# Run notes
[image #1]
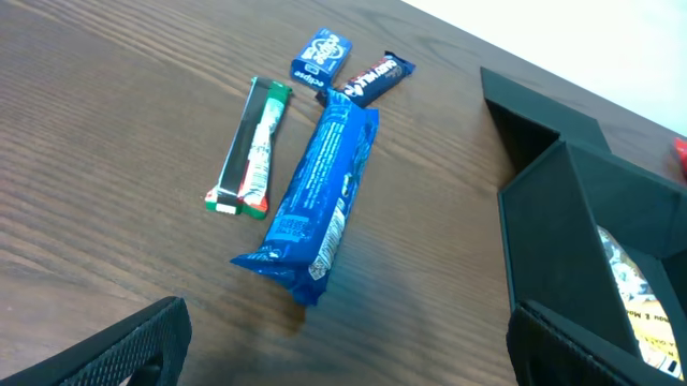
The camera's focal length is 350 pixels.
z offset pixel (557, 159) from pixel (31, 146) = 6.3 centimetres
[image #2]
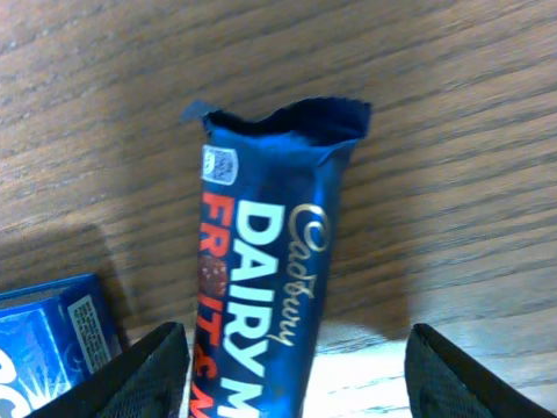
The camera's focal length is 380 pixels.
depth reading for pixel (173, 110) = 9.7 centimetres
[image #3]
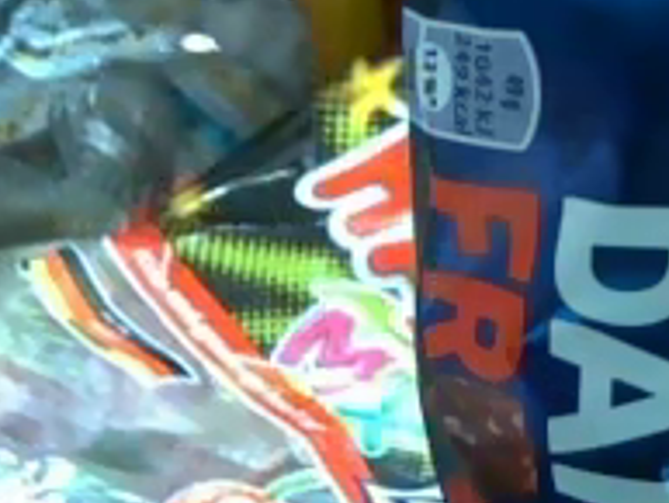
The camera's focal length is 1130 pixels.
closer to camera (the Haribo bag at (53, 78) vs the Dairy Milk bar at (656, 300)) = the Dairy Milk bar
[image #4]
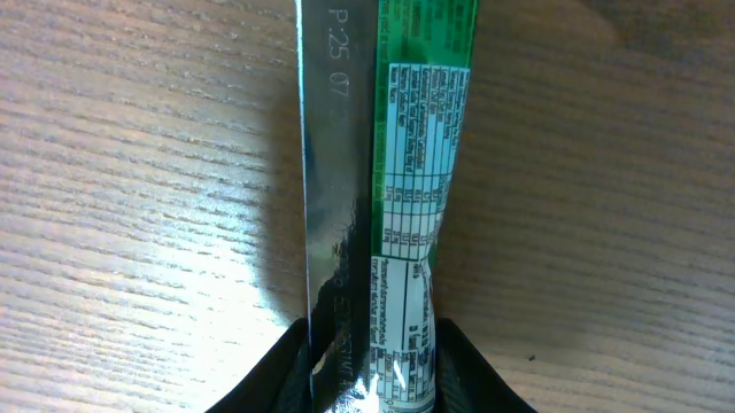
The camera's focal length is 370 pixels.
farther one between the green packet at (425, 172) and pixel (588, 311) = pixel (588, 311)
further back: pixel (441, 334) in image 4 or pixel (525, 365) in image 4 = pixel (525, 365) in image 4
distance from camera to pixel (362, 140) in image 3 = 15.1 centimetres
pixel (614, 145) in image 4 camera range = 8.4 centimetres
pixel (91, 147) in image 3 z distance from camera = 18.8 centimetres
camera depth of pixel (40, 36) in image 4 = 7.7 centimetres
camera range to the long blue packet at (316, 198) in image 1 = 20.6 centimetres
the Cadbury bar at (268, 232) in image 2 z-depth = 7.7 centimetres
